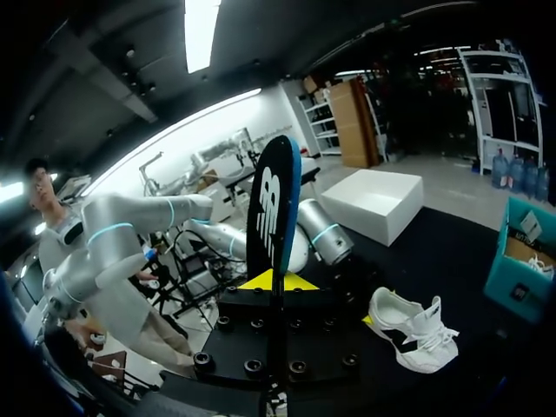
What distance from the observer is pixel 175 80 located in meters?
2.877

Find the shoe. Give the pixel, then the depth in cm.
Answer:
[408,334], 23.3 cm

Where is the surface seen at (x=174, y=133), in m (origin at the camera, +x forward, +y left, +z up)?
(3.846, 2.655, 1.807)

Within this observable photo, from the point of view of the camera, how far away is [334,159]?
181.92 inches

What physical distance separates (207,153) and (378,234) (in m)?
1.336

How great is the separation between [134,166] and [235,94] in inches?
129.75

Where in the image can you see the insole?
[271,199]

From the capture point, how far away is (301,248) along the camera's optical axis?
462 millimetres

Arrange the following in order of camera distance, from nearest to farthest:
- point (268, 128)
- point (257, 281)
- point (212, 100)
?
point (257, 281) < point (212, 100) < point (268, 128)

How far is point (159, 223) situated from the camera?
0.417 meters

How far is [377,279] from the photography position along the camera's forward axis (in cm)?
36.6

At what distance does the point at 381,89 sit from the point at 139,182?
5864mm

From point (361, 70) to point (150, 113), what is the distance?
500.8 cm

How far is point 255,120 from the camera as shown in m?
4.535

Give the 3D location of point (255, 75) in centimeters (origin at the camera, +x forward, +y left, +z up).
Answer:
(416.6, 65.8, 360.7)

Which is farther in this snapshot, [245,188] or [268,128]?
[268,128]

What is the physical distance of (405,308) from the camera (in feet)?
0.988

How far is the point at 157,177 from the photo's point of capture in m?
3.877

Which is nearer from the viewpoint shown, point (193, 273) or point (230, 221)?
point (193, 273)
